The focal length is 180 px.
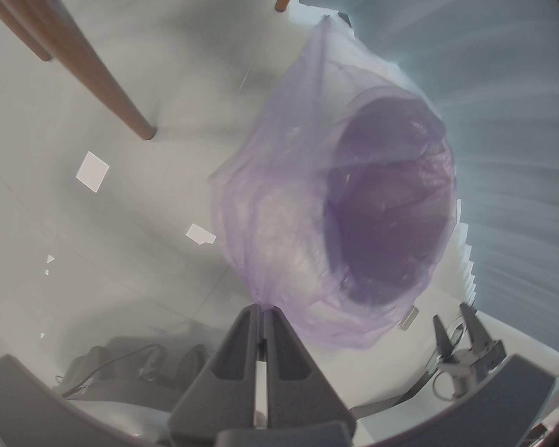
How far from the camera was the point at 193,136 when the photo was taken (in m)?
0.286

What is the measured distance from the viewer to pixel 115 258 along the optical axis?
0.277 meters

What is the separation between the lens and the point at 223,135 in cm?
30.5

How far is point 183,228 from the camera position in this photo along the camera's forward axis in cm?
31.8

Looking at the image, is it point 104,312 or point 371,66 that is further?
point 371,66

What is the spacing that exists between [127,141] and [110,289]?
1.017ft

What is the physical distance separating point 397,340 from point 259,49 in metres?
1.124

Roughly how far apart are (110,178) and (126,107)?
0.570ft

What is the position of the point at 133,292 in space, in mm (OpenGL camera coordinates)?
(-301, -151, -303)

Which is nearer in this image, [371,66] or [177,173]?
[177,173]

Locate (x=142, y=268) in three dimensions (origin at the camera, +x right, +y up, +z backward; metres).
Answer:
(-0.268, -0.093, -0.300)

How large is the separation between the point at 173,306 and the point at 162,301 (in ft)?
0.085

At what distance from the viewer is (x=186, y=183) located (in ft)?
0.988

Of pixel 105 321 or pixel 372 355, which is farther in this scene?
pixel 372 355

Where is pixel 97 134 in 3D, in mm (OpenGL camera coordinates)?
(-335, 163, -218)

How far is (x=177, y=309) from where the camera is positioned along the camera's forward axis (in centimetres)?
34.7

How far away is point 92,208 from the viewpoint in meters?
0.242

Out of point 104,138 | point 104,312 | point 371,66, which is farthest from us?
point 371,66

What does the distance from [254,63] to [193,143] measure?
206mm

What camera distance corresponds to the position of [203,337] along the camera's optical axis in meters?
0.382

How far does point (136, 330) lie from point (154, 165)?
378mm

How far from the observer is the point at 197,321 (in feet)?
1.206

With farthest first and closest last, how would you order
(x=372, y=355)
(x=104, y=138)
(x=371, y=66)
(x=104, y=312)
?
1. (x=372, y=355)
2. (x=371, y=66)
3. (x=104, y=312)
4. (x=104, y=138)
